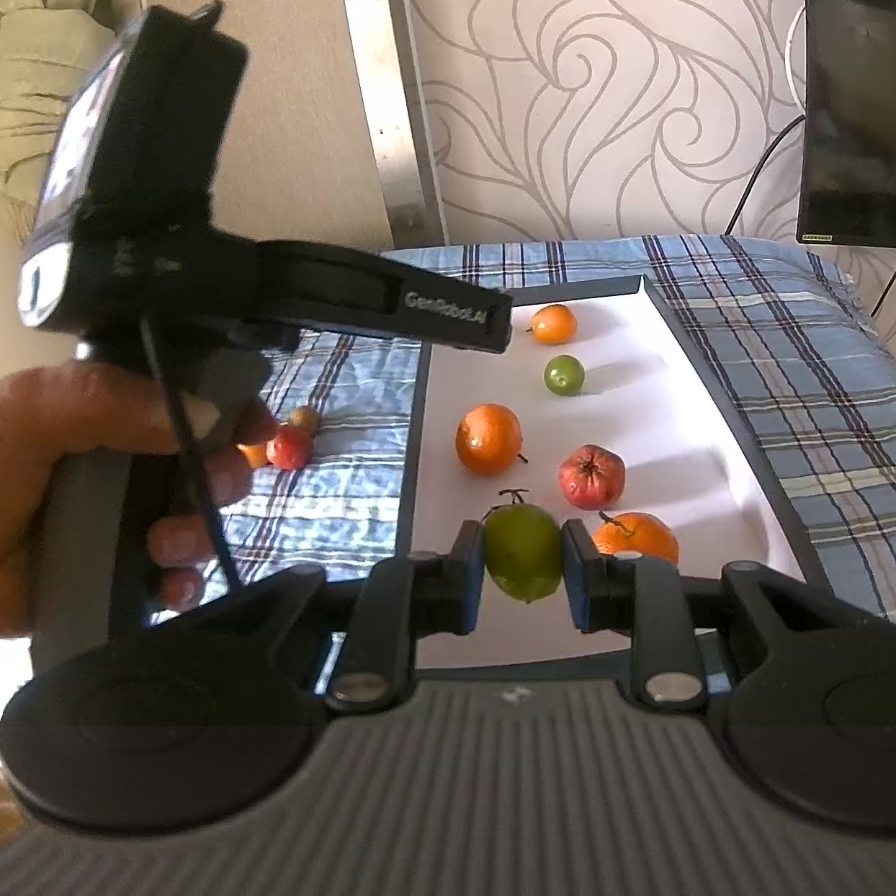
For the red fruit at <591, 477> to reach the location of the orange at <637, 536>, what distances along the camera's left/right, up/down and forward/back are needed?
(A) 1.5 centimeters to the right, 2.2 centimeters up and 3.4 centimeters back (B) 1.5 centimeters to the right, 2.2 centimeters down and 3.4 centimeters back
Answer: B
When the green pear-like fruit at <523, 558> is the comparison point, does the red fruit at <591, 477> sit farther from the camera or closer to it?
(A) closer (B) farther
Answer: B
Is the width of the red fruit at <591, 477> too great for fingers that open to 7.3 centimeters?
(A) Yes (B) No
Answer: B
